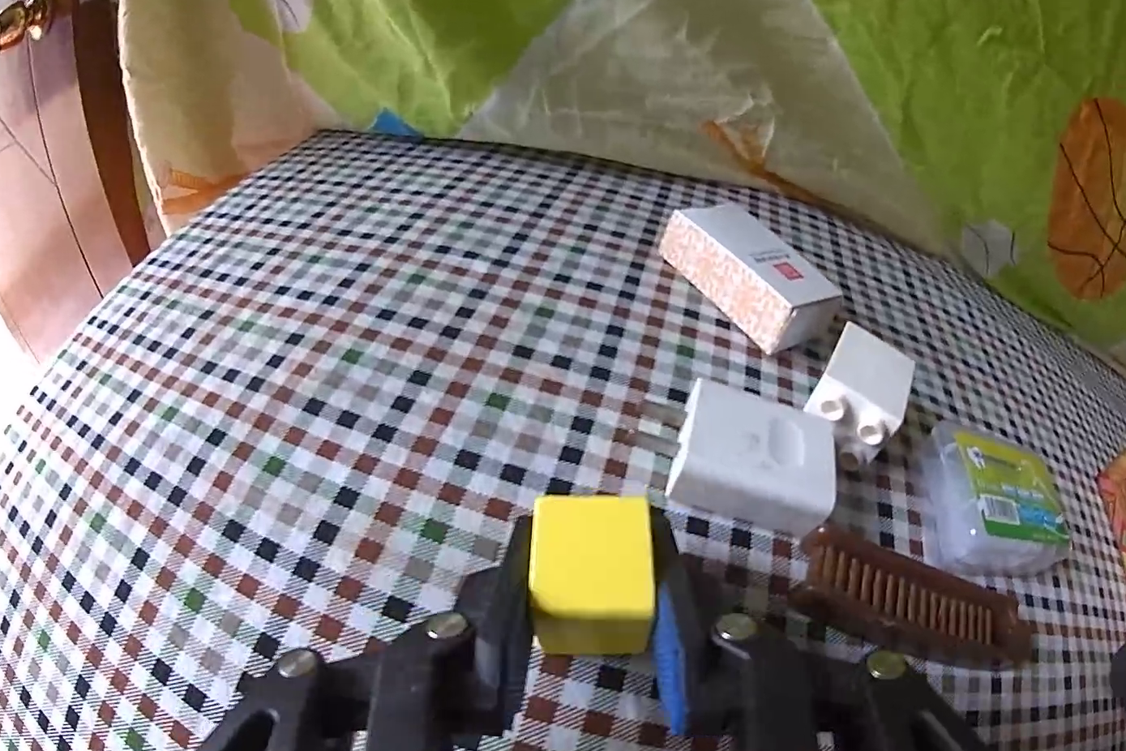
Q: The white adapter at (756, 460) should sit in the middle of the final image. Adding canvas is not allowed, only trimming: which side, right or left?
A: Left
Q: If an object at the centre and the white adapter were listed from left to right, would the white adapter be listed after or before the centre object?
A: After
